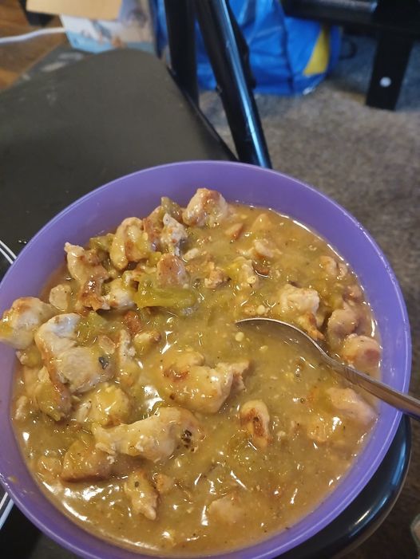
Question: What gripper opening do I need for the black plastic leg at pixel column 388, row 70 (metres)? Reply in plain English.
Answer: About 0.05 m, judging by the image.

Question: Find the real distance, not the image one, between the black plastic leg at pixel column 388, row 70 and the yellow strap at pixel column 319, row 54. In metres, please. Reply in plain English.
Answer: Approximately 0.13 m.

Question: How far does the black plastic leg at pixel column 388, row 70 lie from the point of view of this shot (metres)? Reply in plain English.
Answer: It's about 1.28 m away.

